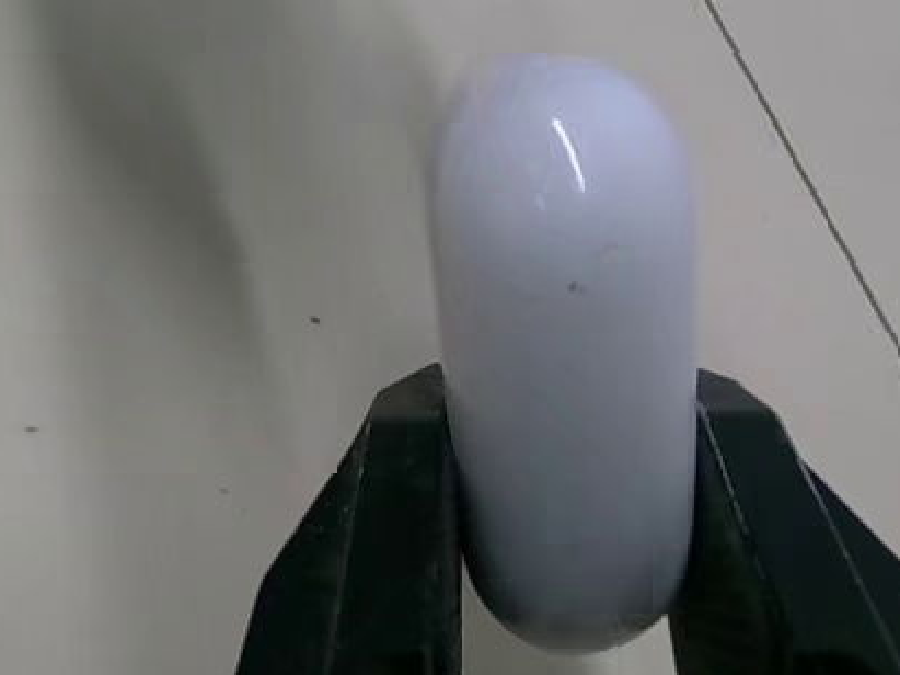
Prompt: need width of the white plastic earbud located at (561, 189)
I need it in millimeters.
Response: 20

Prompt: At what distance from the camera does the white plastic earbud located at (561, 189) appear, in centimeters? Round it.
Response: 6

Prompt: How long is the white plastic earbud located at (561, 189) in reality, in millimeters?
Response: 50

